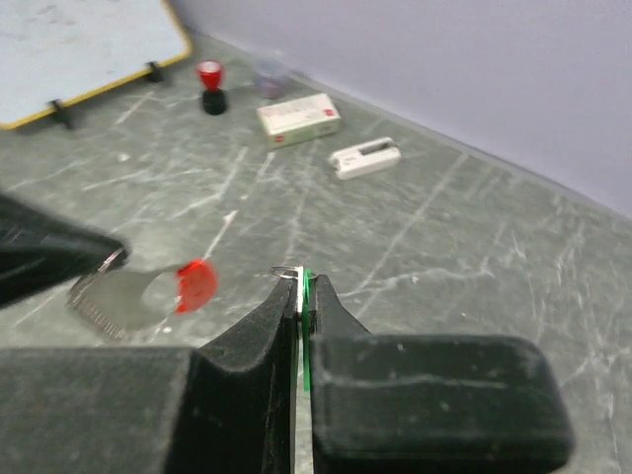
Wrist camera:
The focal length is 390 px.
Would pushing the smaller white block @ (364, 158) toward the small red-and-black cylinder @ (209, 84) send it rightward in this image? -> no
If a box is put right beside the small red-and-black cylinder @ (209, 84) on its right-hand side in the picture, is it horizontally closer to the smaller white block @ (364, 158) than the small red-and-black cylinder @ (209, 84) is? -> yes
